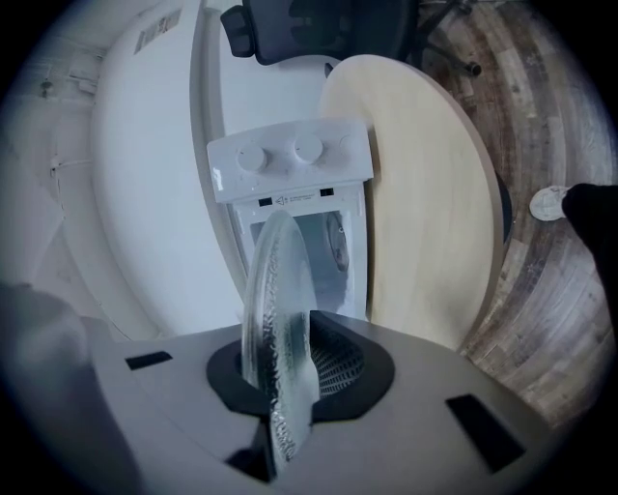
pixel <381, 307> camera distance: 251 millimetres
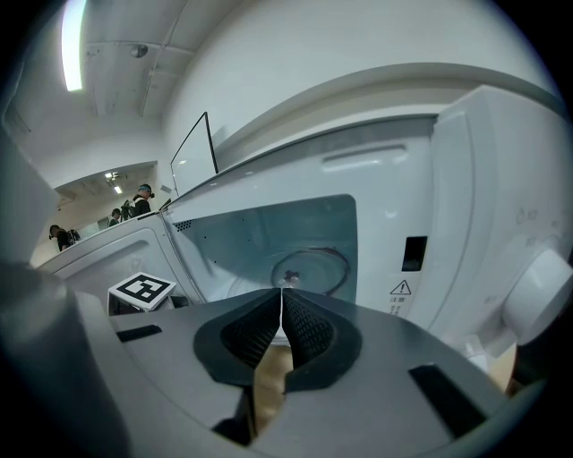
pixel <175, 295> camera distance: 204 millimetres
